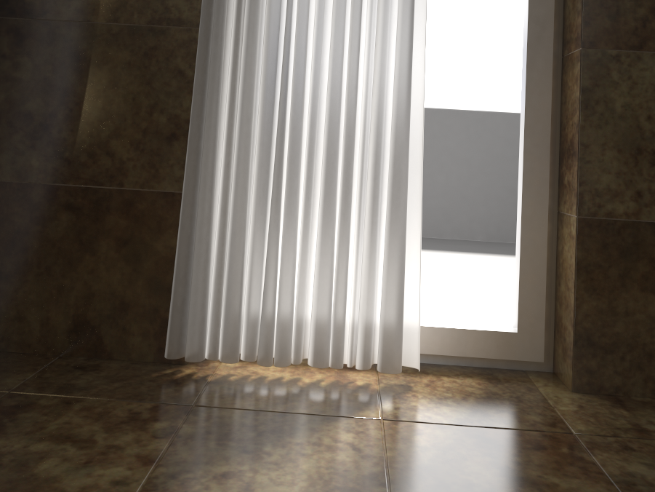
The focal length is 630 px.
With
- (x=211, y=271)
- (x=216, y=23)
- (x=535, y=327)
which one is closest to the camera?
(x=216, y=23)

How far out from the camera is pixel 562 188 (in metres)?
1.42

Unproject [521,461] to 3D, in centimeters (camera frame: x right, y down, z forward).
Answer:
(30, 32, 108)

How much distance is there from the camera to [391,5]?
127 centimetres

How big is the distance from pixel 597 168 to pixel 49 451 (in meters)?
1.11

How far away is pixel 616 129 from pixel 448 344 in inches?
23.5

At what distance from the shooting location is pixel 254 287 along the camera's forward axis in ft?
4.37

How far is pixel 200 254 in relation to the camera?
1.31m

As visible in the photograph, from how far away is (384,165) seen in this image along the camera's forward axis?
4.35ft

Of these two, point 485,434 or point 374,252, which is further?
point 374,252

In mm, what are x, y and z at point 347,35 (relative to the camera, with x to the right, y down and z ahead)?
(42, -445, 1291)

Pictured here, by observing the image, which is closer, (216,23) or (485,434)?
(485,434)

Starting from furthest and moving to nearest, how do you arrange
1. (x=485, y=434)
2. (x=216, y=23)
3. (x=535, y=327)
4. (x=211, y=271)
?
(x=535, y=327) → (x=211, y=271) → (x=216, y=23) → (x=485, y=434)

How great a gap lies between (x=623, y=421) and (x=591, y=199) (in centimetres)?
42

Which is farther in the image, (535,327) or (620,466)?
(535,327)

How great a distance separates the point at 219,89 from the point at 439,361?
78 cm

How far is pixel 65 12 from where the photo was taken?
1.31 m

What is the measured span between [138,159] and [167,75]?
0.63 feet

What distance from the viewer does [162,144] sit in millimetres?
1346

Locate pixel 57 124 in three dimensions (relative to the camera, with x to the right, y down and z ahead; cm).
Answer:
(-59, -26, 135)

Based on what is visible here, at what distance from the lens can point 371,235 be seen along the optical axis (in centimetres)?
131

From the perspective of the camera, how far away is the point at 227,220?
1.32m

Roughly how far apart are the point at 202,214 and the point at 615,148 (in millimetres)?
872
